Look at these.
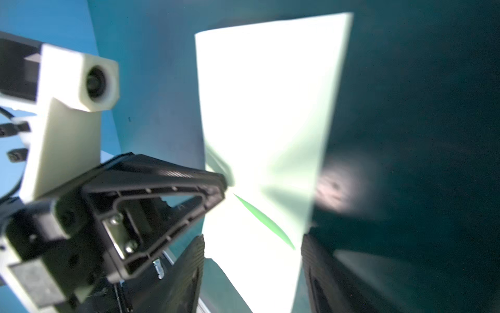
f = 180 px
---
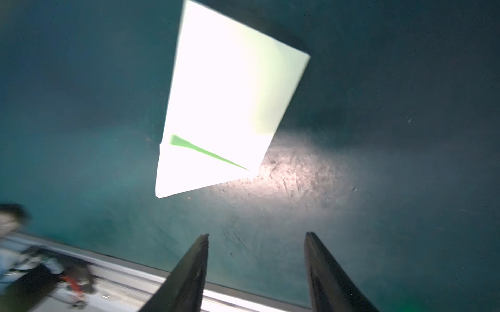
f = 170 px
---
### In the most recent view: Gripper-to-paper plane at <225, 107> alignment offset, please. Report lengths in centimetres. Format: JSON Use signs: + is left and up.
{"left_cm": 2.2, "up_cm": 4.5}

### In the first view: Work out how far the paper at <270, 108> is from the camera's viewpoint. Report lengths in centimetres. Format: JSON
{"answer_cm": 9.4}

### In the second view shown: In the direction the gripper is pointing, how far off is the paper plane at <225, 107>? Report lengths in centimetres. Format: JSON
{"answer_cm": 9.1}

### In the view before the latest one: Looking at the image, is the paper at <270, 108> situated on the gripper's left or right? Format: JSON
{"answer": "right"}

